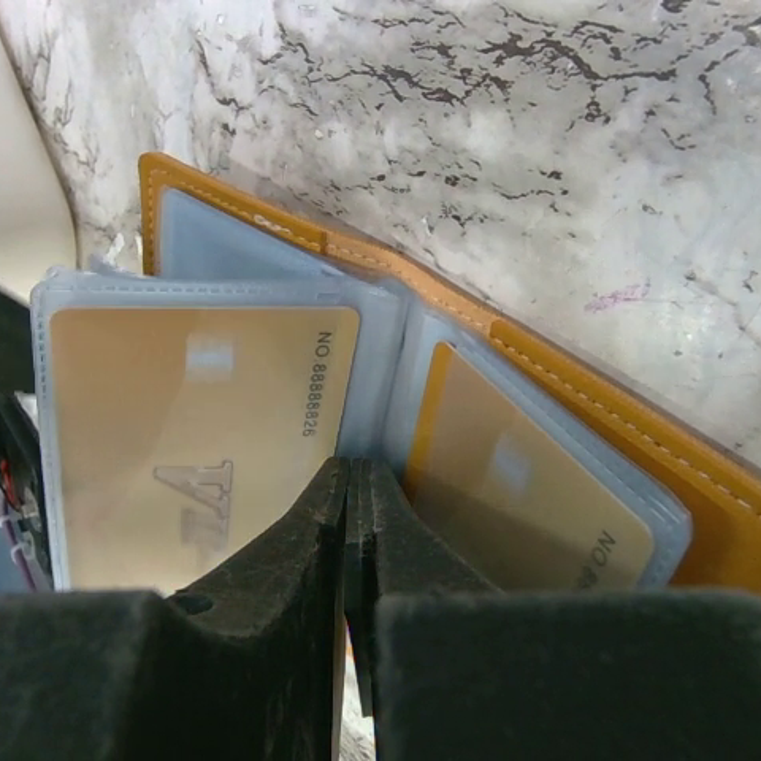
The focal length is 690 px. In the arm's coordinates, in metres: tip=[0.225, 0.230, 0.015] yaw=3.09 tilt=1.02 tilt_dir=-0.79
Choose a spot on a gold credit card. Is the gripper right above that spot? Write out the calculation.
Gold credit card: at (197, 389)
Going straight down, the gripper lands at: (355, 469)
Gap right in the image ≈ -0.001 m
Gap up in the image ≈ 0.024 m
Image right, in the arm's axes = (cos(yaw), sin(yaw)) = (cos(3.09), sin(3.09)) = (-0.999, 0.052)
Image up, in the arm's axes = (-sin(yaw), cos(yaw)) = (-0.052, -0.999)
Move = gap right × image right + gap up × image up = -0.001 × (-0.999, 0.052) + 0.024 × (-0.052, -0.999) = (0.000, -0.024) m
Target = tip + move = (0.225, 0.230) + (0.000, -0.024) = (0.225, 0.206) m
Distance to move = √(0.000² + (-0.024)²) = 0.024 m
Lined up (within 0.02 m)? 0.024 ≥ 0.02, so no
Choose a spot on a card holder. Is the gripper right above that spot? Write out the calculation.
Card holder: at (758, 543)
Going straight down, the gripper lands at: (355, 469)
Gap right in the image ≈ 0.080 m
Gap up in the image ≈ 0.014 m, ignoring height (the point only appears below the landing spot because of the viewpoint)
Image right, in the arm's axes = (cos(yaw), sin(yaw)) = (cos(3.09), sin(3.09)) = (-0.999, 0.052)
Image up, in the arm's axes = (-sin(yaw), cos(yaw)) = (-0.052, -0.999)
Move = gap right × image right + gap up × image up = 0.080 × (-0.999, 0.052) + 0.014 × (-0.052, -0.999) = (-0.081, -0.010) m
Target = tip + move = (0.225, 0.230) + (-0.081, -0.010) = (0.144, 0.220) m
Distance to move = √((-0.081)² + (-0.010)²) = 0.082 m
Lined up (within 0.02 m)? 0.082 ≥ 0.02, so no
